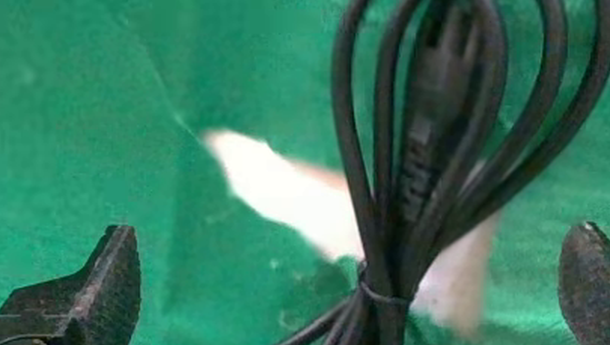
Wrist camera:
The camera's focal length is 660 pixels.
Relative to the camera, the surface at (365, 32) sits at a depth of 20 centimeters.
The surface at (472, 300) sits 21 centimeters from the camera.
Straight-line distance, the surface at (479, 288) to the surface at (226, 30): 12 centimeters.
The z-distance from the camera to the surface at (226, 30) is 21 centimeters.
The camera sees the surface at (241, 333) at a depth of 23 centimeters.
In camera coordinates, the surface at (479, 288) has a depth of 21 centimeters.
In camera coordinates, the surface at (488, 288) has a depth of 21 centimeters.
